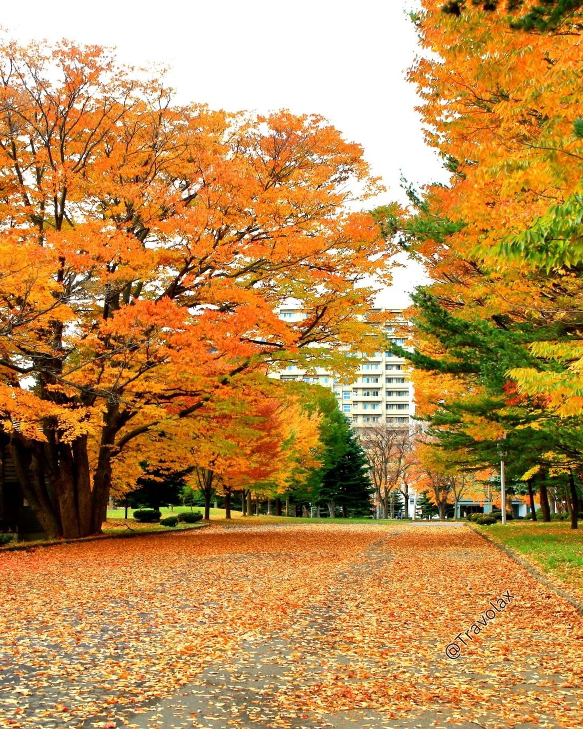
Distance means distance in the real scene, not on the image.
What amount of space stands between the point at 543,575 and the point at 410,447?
45762mm

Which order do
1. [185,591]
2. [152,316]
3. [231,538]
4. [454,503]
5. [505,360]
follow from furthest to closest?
[454,503] → [231,538] → [152,316] → [505,360] → [185,591]

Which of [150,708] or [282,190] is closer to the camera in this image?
[150,708]

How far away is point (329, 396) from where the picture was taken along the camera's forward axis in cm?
5528

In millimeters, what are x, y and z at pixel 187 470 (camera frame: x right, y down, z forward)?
(-5625, 5704, 37281)

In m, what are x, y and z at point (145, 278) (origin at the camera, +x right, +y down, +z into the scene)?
(-3.73, -2.20, 17.61)

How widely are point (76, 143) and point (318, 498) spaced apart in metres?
39.3

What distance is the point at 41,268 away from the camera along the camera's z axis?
12.2 metres

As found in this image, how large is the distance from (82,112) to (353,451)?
4039 centimetres

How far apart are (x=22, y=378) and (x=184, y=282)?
4.85 metres

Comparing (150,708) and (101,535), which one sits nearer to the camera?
(150,708)

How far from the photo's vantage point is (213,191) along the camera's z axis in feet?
56.2

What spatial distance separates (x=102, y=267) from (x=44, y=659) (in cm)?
1051

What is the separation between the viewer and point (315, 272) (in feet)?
58.9

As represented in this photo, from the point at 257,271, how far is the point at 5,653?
43.2 feet

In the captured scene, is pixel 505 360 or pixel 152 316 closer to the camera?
pixel 505 360

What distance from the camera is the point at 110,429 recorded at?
2003cm

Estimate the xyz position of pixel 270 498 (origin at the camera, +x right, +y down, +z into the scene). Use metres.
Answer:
(-1.46, 9.55, 49.06)

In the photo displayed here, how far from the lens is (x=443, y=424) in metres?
22.3

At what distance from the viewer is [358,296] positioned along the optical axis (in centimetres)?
1792

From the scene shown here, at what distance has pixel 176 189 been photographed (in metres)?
18.4

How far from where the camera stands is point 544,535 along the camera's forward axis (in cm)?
2192

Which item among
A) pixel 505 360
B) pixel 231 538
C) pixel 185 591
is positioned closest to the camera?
pixel 185 591
